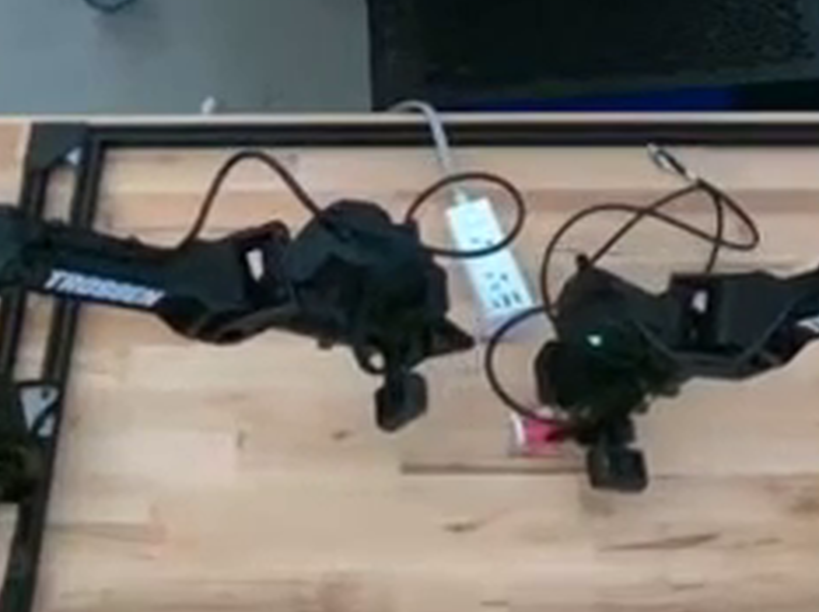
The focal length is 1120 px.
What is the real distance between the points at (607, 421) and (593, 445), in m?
0.036
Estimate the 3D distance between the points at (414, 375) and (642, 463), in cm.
21.1
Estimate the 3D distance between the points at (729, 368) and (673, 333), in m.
0.050
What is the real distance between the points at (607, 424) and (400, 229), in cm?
25.0
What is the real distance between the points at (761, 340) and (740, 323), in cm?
2.1
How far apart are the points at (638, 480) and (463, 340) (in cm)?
19.9
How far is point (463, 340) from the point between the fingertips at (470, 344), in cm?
1.6
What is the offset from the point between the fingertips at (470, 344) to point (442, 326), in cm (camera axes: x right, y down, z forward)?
-2.5, -1.7, -2.6
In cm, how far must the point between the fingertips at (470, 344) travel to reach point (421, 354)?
8.2
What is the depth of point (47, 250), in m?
0.733
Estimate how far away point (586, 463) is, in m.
0.945
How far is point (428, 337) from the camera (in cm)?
95.9
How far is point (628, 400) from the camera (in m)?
0.949
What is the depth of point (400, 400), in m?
0.913
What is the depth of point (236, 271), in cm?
85.4
